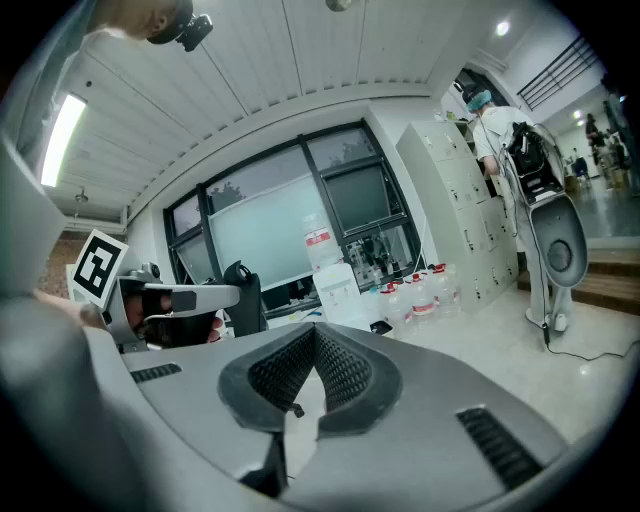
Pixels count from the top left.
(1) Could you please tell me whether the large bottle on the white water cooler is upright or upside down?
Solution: The bottle is mounted upside down on top of the cooler.
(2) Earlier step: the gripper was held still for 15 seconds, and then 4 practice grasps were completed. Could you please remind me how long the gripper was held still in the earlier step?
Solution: 15 seconds
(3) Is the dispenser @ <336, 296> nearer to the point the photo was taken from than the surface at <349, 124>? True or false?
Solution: true
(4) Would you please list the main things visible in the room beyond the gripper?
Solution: Windows, lockers, water cooler, water bottles, a person, ceiling light
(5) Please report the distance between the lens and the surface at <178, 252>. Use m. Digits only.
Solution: 2.01
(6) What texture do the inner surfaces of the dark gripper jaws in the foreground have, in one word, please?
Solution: Textured
